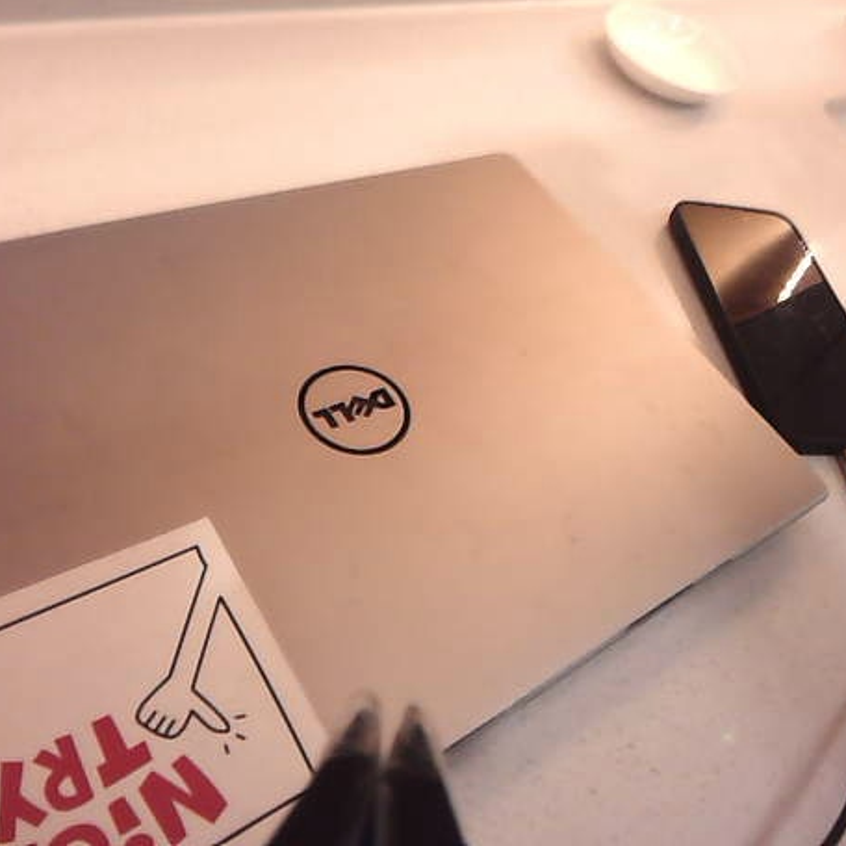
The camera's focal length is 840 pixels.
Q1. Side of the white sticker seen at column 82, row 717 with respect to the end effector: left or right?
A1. left

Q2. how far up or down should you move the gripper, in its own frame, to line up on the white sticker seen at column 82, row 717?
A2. 9.3 centimeters down

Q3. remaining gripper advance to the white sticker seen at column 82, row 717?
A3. about 8.2 centimeters

